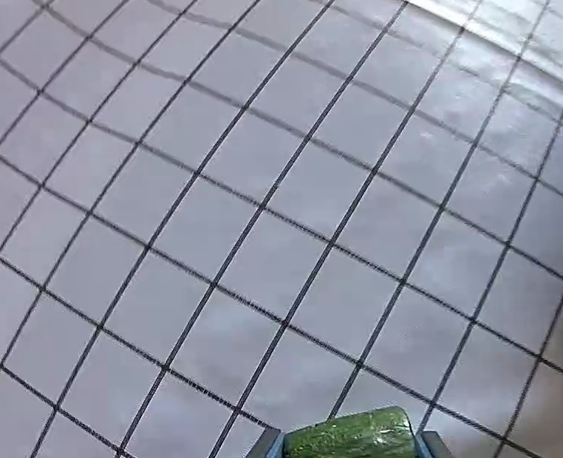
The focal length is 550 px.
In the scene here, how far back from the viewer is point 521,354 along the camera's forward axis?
0.730ft

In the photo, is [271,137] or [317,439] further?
[271,137]

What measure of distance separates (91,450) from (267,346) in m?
0.090

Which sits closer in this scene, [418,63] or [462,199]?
[462,199]

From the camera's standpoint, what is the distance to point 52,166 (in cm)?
26.3

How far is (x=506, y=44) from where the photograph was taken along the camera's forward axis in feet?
0.942

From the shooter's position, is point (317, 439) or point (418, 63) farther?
point (418, 63)

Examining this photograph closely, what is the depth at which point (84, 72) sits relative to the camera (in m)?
0.282

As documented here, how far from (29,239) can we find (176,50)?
12.4 centimetres

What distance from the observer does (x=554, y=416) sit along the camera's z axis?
212mm

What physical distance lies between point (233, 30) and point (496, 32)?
148 millimetres

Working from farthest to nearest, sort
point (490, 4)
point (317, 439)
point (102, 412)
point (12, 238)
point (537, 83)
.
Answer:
point (490, 4)
point (537, 83)
point (12, 238)
point (102, 412)
point (317, 439)

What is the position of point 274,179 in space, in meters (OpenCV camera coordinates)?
(-0.003, -0.023, 0.256)

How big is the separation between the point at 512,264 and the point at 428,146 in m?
0.070

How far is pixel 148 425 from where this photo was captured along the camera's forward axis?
0.708ft

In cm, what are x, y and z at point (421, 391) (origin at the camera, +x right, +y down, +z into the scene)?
(5.8, 6.8, 21.8)

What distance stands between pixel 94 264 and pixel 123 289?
0.063 feet

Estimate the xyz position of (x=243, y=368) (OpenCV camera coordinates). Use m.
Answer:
(-0.016, 0.058, 0.224)

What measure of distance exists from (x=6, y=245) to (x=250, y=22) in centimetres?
17.3

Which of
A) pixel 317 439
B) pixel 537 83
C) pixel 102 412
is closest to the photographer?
pixel 317 439

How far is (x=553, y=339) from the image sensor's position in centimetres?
22.5

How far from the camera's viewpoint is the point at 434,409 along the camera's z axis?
0.215 m

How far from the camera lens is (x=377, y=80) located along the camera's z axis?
0.276m
